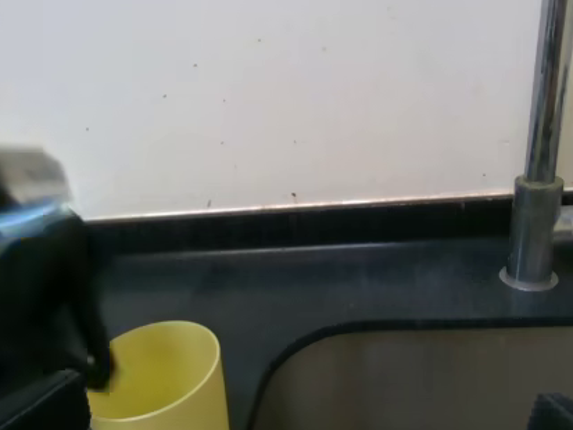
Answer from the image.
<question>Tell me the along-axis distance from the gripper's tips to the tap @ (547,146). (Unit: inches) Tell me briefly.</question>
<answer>Approximately 10.9in.</answer>
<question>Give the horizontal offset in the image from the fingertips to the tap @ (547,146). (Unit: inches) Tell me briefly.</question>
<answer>It comes to 7.1in right.</answer>
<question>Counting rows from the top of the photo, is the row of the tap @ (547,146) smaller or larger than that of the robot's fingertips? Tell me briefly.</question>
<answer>The row number is smaller for the tap @ (547,146).</answer>
